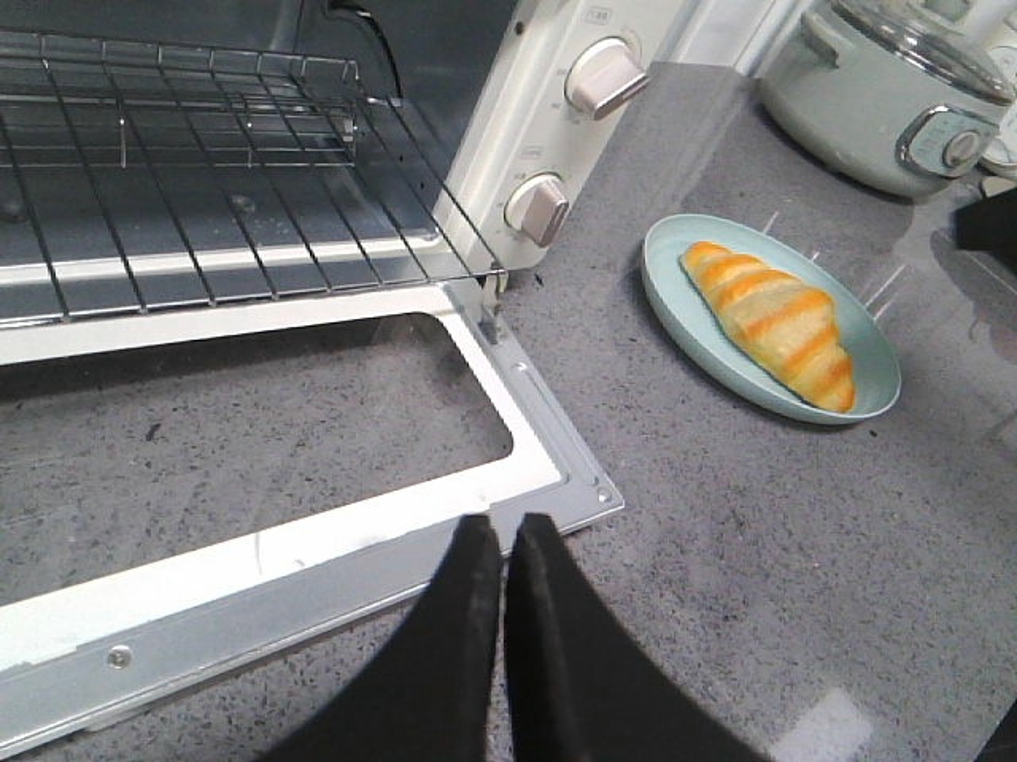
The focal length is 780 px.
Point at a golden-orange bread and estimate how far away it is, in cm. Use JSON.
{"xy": [771, 313], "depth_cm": 51.2}
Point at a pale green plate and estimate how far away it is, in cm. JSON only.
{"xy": [676, 300], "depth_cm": 52.5}
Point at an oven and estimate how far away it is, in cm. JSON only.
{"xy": [358, 207], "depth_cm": 43.0}
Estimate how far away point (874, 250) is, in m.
0.706
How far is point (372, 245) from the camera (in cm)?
39.4
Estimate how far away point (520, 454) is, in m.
0.344
